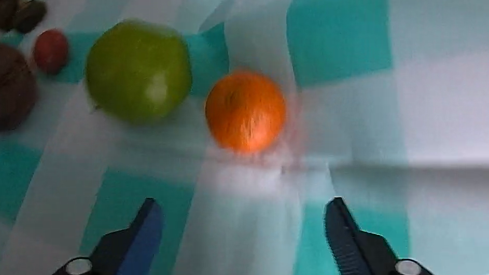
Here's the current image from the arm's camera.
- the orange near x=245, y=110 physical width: 42 mm
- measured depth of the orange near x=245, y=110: 149 mm
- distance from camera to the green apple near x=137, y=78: 152 mm
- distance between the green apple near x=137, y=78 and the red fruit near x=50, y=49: 111 mm
